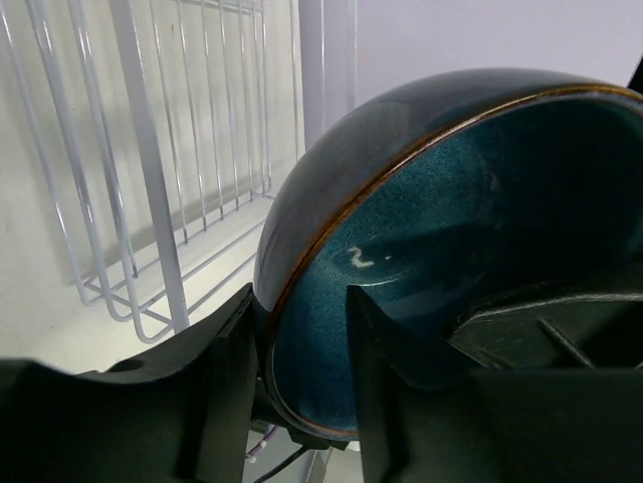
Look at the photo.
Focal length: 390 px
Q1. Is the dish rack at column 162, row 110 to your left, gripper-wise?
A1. yes

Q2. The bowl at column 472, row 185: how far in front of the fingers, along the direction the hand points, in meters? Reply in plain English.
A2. The approach-axis offset between the TCP and the bowl at column 472, row 185 is 0.05 meters.

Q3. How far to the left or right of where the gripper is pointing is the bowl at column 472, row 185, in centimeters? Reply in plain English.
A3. In the left-right direction, the bowl at column 472, row 185 is displaced from the claw by 7 centimeters to the right.

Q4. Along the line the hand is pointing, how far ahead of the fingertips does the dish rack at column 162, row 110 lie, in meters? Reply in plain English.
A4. To be level with the dish rack at column 162, row 110, the gripper must still advance 0.20 meters.

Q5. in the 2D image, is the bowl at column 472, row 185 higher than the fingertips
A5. Yes.

